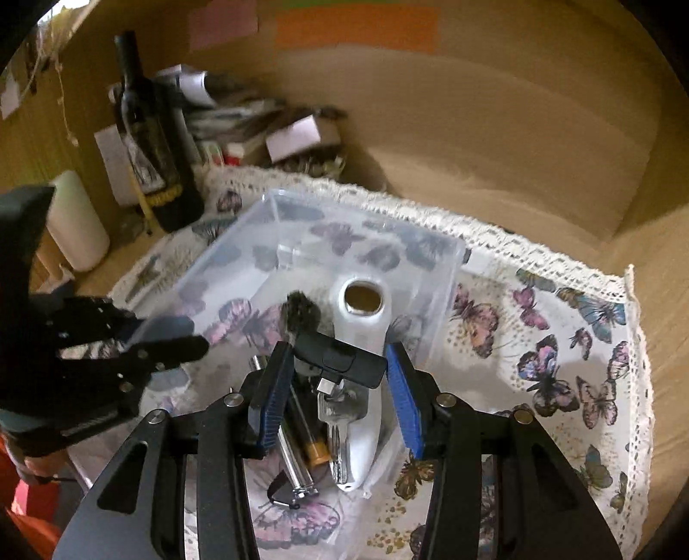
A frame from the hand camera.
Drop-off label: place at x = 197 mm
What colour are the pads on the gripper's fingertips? Blue
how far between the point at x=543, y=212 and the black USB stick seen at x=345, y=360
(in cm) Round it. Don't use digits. Thirty-four centimetres
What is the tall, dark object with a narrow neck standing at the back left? It is a bottle.
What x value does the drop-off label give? The label gives an x value of 197 mm.
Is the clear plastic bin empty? No, there are several items inside it.
